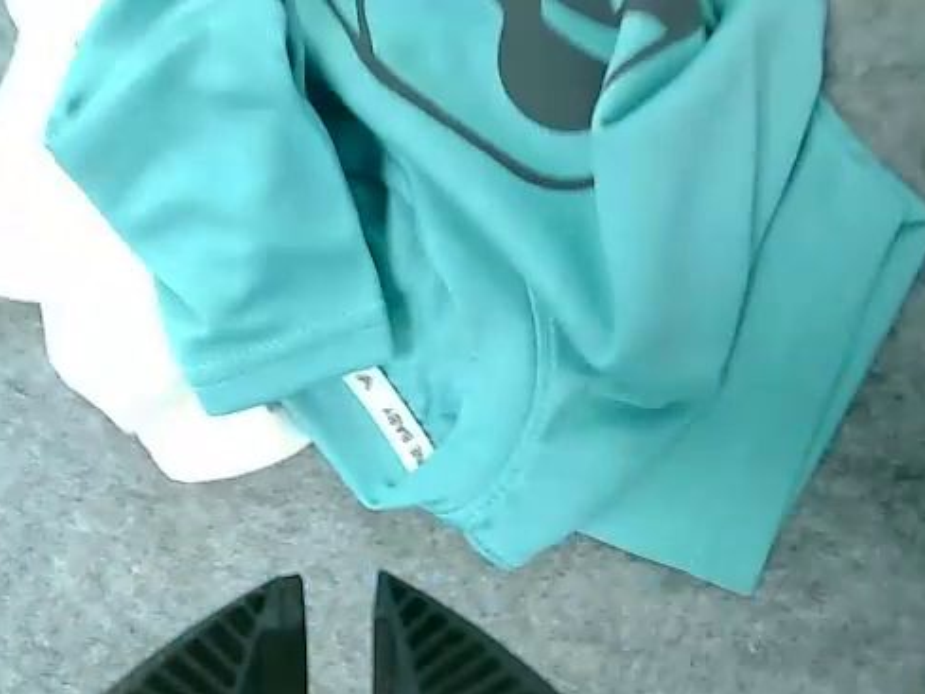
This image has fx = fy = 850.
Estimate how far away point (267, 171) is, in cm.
20.8
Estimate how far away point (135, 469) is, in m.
0.277
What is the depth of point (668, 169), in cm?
19.9
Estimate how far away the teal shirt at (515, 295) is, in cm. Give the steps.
Real size: about 19.6 cm
Opposite edges: (157, 295), (905, 295)
Size in pixels = 905 - 157 = 748 px
Distance = focal length * real size / size in pixels = 850 * 19.6 / 748 = 22.3 cm
